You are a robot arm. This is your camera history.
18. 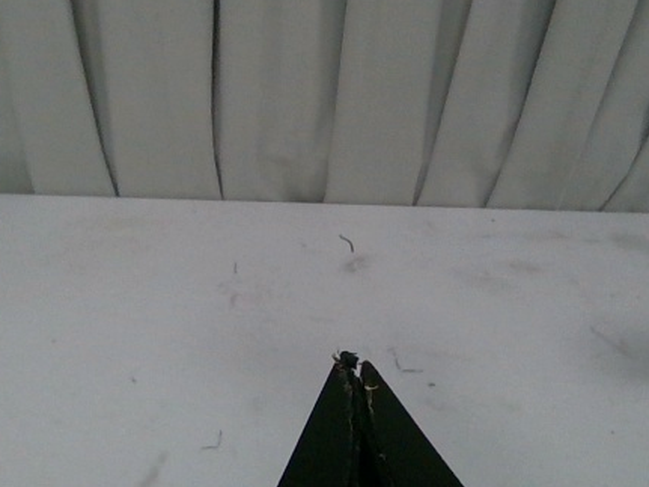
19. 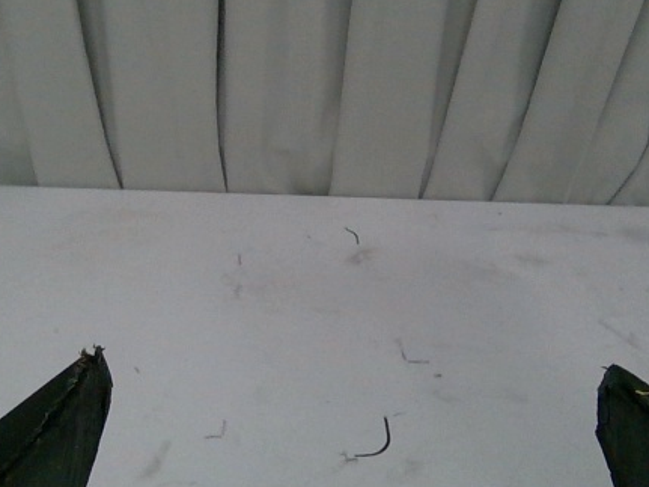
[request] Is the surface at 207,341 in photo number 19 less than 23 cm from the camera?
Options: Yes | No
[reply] No
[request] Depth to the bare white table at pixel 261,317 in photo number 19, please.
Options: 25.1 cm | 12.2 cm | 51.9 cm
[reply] 51.9 cm
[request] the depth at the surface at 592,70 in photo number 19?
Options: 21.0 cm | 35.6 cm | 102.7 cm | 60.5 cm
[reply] 60.5 cm
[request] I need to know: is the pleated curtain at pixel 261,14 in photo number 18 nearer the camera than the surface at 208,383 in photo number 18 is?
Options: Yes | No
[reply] No
